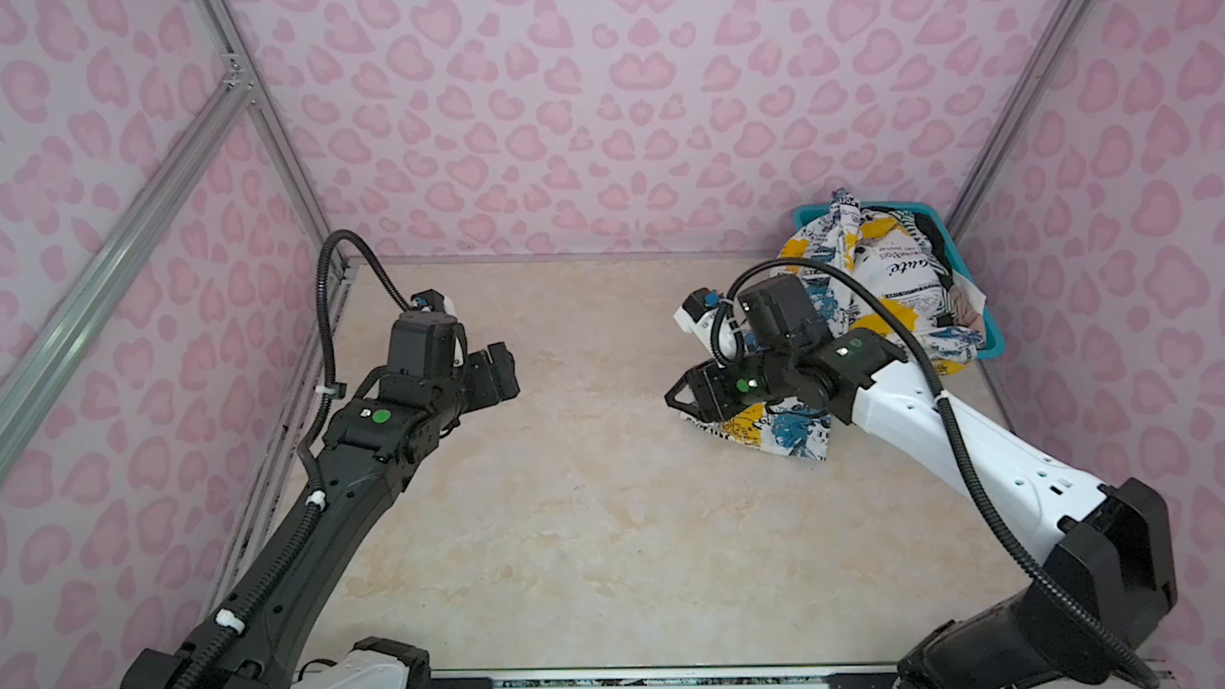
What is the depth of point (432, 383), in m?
0.599
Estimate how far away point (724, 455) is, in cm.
96.5
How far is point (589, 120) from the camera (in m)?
1.046
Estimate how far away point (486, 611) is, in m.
0.830
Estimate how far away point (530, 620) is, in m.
0.823
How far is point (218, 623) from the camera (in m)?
0.407
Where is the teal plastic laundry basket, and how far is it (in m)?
(802, 216), 1.156 m
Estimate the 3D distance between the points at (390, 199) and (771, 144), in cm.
69.1
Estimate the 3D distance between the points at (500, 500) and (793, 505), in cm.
42.5
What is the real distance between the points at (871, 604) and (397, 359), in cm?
68.1
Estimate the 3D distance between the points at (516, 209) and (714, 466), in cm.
58.5
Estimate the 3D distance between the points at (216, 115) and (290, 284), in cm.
34.1
